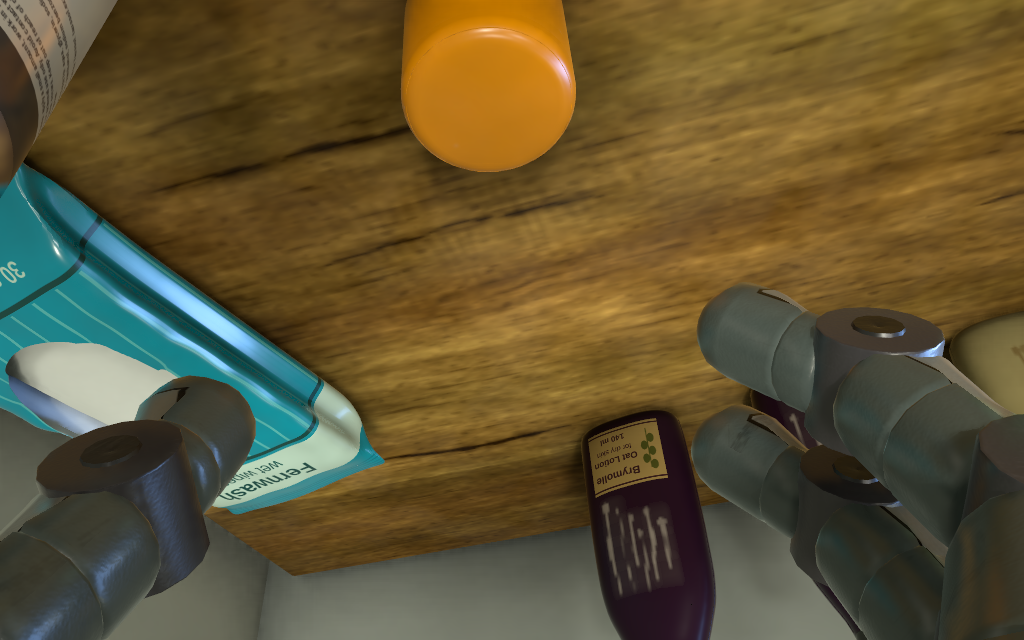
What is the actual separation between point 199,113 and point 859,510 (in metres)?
0.222

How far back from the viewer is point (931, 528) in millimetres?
81

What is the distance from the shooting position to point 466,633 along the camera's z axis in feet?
1.592

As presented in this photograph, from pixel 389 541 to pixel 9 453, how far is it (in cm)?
22.7

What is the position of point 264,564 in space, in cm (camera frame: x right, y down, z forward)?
(-18.5, 18.3, 55.4)

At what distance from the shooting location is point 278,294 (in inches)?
12.02

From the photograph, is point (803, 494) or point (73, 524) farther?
point (803, 494)

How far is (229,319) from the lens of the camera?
30.4cm

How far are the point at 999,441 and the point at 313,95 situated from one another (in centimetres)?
21.4

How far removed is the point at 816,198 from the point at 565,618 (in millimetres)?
316

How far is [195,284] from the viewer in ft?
0.978

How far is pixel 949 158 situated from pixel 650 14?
5.17 inches

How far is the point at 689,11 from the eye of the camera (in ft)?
0.723

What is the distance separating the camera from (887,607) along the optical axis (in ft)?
0.298

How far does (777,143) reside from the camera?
26.0cm

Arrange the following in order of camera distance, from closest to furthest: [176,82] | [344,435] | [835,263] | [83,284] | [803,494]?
[803,494]
[176,82]
[83,284]
[835,263]
[344,435]

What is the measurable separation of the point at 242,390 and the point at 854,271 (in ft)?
0.851

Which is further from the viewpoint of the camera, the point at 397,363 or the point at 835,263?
the point at 397,363

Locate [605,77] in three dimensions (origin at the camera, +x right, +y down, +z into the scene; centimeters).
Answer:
(3.0, -7.7, 23.6)

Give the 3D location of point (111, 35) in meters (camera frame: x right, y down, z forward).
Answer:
(-0.117, -0.083, 0.217)

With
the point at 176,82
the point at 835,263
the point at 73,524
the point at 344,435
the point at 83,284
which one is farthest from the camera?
the point at 344,435

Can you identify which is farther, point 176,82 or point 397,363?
point 397,363

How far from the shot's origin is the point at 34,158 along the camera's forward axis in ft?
0.813
